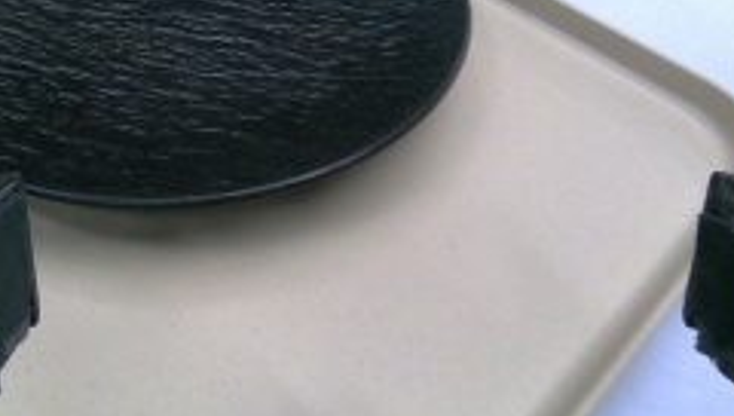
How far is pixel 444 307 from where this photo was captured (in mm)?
189

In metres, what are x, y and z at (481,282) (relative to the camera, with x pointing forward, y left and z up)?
(0.196, -0.032, -0.021)

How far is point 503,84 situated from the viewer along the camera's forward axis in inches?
9.79

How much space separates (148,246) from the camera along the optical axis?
0.611ft

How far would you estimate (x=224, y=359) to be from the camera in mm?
170

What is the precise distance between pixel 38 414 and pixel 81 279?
37 millimetres

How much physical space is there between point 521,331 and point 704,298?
0.327ft

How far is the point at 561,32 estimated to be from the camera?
0.882 ft

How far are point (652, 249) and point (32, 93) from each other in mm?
196

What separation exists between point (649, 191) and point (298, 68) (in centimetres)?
12.2

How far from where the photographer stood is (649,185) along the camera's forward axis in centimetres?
22.7

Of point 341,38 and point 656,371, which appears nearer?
point 656,371

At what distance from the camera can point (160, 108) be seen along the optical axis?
7.98 inches

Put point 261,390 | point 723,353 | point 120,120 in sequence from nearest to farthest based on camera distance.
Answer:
point 723,353 → point 261,390 → point 120,120

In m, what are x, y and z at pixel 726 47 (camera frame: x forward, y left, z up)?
(0.287, -0.149, 0.067)

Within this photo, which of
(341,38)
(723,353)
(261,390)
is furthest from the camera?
(341,38)

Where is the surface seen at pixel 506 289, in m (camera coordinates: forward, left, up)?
(0.196, -0.039, -0.023)

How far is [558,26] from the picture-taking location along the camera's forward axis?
0.269 m

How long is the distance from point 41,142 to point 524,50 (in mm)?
179

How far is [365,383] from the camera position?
172 millimetres

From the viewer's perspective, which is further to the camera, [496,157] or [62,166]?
[496,157]

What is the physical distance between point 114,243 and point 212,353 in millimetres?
45
